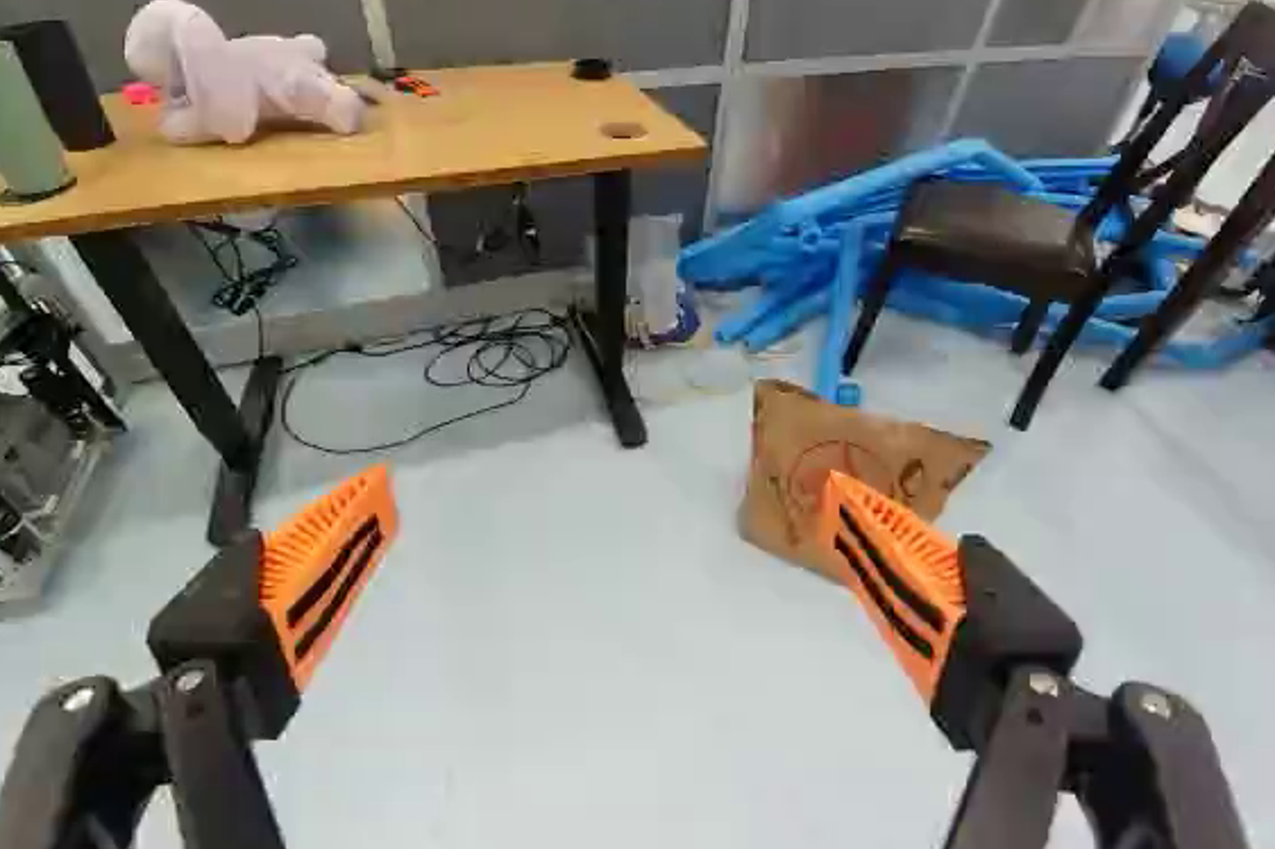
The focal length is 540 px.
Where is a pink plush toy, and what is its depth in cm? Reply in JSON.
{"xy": [234, 85], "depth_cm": 76.0}
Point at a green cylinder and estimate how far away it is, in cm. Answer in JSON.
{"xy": [1, 116], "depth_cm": 65.8}
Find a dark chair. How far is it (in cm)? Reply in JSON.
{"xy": [994, 237], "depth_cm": 121.9}
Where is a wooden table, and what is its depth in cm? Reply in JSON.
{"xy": [473, 146], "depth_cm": 83.1}
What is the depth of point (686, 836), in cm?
76.7
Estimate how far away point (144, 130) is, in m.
0.878
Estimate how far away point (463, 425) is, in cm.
136.2
